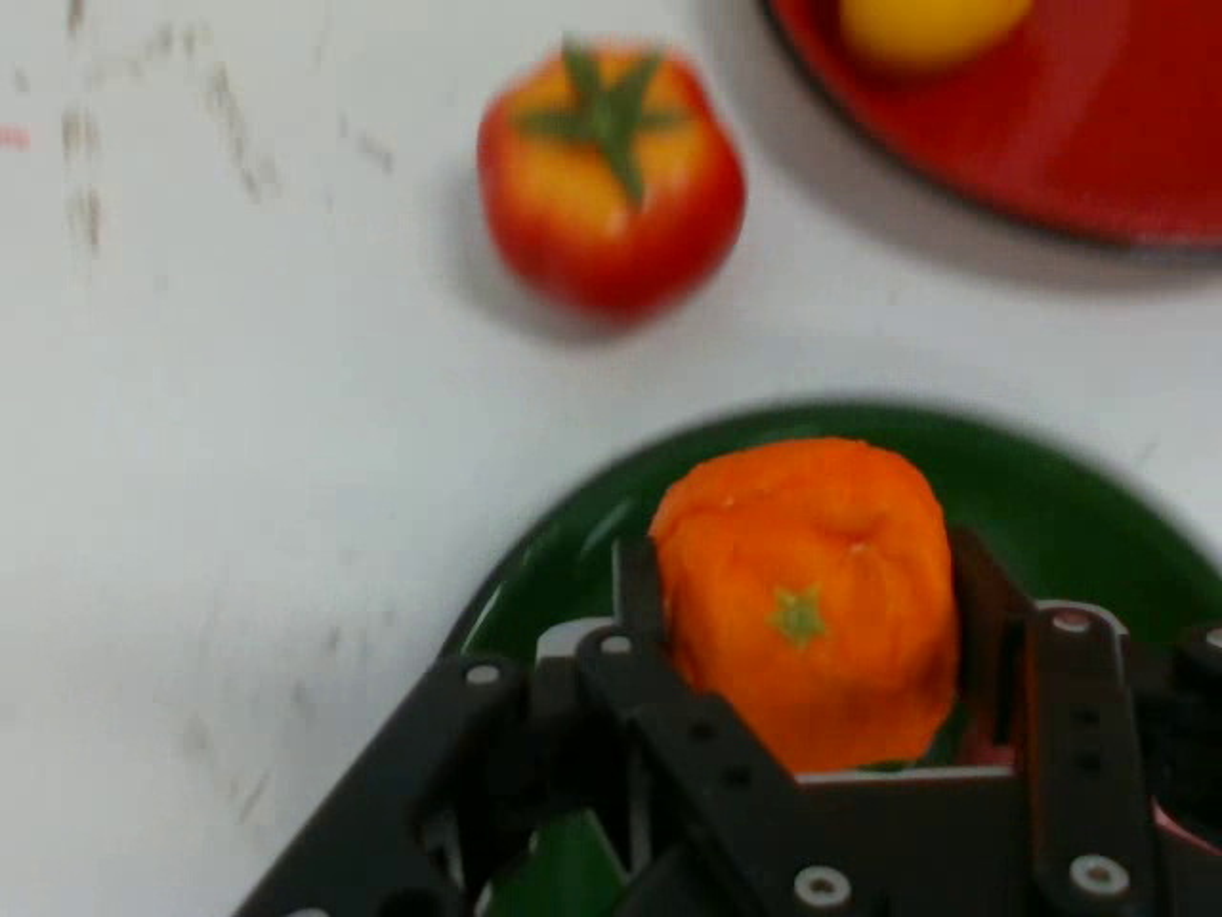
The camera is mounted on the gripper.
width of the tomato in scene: 64mm
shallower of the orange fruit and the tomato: the orange fruit
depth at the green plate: 280mm
